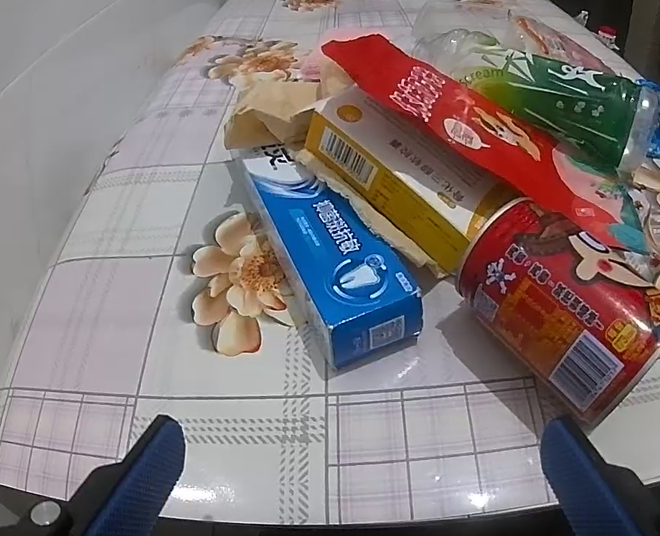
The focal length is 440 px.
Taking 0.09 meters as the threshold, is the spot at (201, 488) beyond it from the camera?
yep
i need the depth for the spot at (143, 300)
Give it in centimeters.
24.6
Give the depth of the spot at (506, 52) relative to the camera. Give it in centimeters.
28.2
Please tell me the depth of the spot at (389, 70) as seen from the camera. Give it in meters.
0.244
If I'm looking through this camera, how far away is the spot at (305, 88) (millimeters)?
303
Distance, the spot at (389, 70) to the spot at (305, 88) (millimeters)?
79
